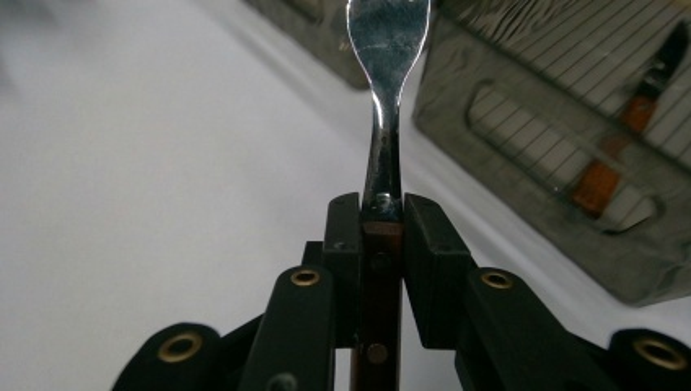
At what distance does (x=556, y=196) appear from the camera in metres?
0.16

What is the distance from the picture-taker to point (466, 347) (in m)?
0.07

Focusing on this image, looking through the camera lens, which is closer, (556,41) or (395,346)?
(395,346)

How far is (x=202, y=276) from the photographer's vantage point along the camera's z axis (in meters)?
0.17

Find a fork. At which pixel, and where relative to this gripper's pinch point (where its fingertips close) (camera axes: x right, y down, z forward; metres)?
(383,123), offset (0.001, -0.026, -0.018)

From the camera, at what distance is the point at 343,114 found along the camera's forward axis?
0.22 metres

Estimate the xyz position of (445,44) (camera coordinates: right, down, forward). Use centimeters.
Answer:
(4.4, -6.6, 15.5)

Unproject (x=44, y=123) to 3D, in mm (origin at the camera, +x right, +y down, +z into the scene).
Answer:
(-194, -47, 227)

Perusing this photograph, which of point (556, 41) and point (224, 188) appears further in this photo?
point (556, 41)

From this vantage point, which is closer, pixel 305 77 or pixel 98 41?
pixel 305 77

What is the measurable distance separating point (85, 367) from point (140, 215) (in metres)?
0.07

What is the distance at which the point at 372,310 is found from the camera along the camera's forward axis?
85 mm

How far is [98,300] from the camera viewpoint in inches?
6.69

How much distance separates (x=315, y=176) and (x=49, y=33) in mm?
248

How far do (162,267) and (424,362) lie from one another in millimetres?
134

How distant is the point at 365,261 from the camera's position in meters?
0.09

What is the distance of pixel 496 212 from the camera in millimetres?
189

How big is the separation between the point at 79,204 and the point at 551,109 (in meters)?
0.24
